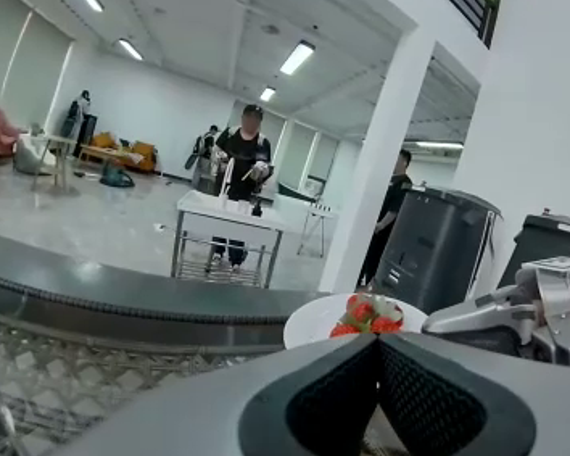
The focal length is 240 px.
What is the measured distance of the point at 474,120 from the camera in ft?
5.422

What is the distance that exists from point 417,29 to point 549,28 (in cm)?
131.3

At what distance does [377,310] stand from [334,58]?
3556 mm

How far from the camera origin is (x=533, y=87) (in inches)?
42.78

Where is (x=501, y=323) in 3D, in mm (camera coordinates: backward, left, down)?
(-140, -170, 85)

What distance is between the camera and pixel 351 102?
4.067m

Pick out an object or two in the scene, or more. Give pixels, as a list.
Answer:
- plate [326, 323]

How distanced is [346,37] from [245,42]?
1.738 m

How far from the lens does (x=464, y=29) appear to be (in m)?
1.341

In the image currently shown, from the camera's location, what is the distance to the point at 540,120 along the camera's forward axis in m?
1.060

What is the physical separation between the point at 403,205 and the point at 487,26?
2.415 metres

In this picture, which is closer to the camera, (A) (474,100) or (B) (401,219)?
(B) (401,219)

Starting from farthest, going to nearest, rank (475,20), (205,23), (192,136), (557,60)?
(192,136) → (205,23) → (475,20) → (557,60)

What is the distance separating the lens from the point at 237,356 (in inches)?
10.93

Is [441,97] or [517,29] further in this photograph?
[441,97]

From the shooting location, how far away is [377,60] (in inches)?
96.31

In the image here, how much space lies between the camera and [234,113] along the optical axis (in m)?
5.422

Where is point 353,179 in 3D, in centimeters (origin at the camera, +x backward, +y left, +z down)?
(-179.9, -51.0, -37.5)
